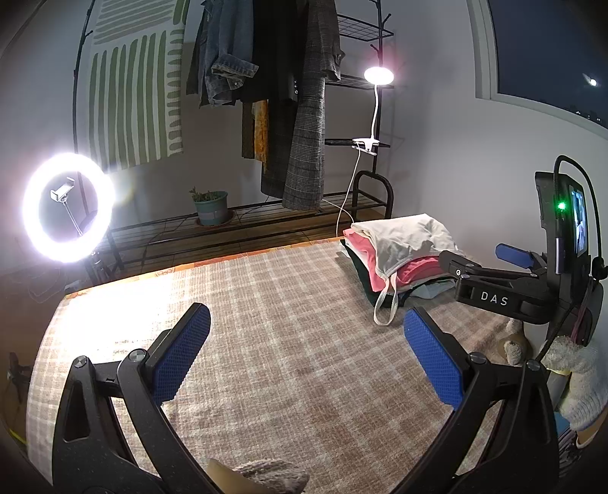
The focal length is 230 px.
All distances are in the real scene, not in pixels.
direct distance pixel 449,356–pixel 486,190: 1.208 m
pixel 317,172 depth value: 0.783 m
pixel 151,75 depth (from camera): 0.561 m
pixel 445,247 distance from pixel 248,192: 1.319 m
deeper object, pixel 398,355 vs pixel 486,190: pixel 486,190
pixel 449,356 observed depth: 0.068 m
